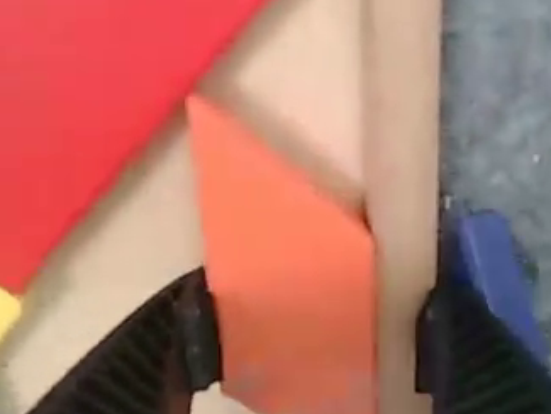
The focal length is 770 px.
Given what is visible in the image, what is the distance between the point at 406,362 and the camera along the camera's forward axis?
5.48 inches

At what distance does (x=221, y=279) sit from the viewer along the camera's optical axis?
122 mm

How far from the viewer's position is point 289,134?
0.409 ft

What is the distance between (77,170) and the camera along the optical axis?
4.79 inches

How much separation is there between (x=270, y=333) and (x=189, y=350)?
0.052 feet

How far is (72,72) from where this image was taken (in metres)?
0.115

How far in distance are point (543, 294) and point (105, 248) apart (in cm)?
7.7

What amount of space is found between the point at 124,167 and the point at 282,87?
28 mm

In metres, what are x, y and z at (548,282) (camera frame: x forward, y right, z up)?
(0.132, 0.047, -0.013)

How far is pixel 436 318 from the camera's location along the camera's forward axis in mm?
117

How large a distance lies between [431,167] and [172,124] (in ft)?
0.138

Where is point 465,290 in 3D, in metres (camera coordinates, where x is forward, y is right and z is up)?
(0.128, 0.032, -0.014)

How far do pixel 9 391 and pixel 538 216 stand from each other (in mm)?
101

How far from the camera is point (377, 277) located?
13.1 cm

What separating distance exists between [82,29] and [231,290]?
0.149 ft

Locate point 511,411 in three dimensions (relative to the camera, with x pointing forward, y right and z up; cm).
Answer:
(9.6, 3.0, -2.6)

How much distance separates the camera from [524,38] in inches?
4.43

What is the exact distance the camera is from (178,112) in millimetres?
123
